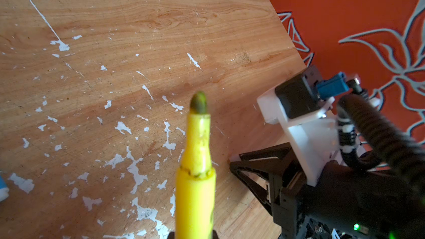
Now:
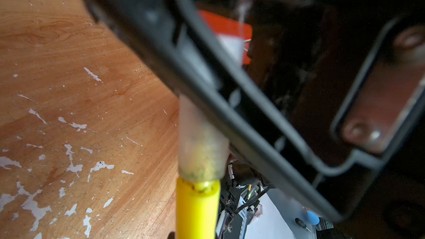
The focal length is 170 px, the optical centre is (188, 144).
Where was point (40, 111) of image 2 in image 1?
[150, 88]
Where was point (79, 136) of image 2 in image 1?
[176, 116]
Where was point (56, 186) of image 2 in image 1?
[153, 158]
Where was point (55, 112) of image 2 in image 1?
[160, 90]
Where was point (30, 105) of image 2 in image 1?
[143, 81]
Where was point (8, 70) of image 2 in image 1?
[133, 50]
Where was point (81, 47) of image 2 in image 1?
[187, 34]
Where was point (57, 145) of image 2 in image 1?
[159, 121]
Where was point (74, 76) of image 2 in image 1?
[178, 60]
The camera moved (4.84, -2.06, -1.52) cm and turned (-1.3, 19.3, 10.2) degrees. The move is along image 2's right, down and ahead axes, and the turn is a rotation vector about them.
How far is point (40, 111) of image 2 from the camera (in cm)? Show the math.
In image 1: (150, 88)
Lens distortion: small, but non-square pixels can throw off triangulation
Estimated depth ≈ 20.8 cm
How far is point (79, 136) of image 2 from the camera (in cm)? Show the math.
In image 1: (176, 116)
Lens distortion: small
Without the rotation = (176, 116) rotated by (1.3, -19.3, -10.2) degrees = (109, 118)
Shift in x = 109 - 79 = 30 px
Pixels from centre = 109 - 188 = -79 px
Depth = (focal length × move right - pixels from centre × move ahead) / shift = (170 × 4.84 - (-79) × (-1.52)) / 30 = (822.8 - 120.08) / 30 = 702.72 / 30 = 23.4 cm
